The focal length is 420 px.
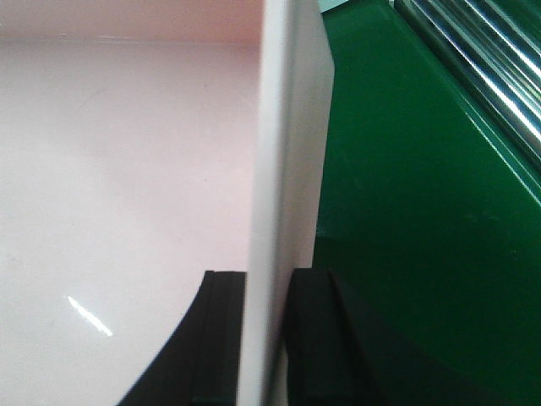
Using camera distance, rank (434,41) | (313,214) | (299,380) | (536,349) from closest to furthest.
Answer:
(299,380)
(313,214)
(536,349)
(434,41)

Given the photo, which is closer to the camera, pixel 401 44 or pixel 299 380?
pixel 299 380

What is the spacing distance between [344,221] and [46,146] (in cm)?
25.7

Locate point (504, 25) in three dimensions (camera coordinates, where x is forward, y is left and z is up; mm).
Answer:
(410, -227, 160)

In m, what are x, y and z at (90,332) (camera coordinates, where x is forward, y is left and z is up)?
(0.193, 0.083, -0.066)

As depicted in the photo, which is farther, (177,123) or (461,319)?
(461,319)

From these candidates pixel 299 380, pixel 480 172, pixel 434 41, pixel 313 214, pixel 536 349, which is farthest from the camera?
pixel 434 41

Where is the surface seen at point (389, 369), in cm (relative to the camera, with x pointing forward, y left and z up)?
(7.0, -2.0, -3.0)

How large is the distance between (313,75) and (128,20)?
0.349 feet

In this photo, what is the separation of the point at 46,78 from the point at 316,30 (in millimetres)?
136

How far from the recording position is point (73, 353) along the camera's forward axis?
0.641ft

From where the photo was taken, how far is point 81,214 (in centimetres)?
19.2

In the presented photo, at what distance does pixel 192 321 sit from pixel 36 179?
0.486ft

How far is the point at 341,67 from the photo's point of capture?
0.43m

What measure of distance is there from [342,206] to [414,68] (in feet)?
0.52

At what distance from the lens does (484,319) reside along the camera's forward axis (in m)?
0.33

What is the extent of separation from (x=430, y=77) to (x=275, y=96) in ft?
1.21

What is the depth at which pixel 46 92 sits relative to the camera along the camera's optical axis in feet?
0.64

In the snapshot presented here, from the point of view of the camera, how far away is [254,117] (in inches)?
7.83

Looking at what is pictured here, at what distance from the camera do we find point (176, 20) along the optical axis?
7.41 inches

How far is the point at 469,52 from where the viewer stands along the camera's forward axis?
1.347ft

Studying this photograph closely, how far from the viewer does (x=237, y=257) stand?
20.5 centimetres
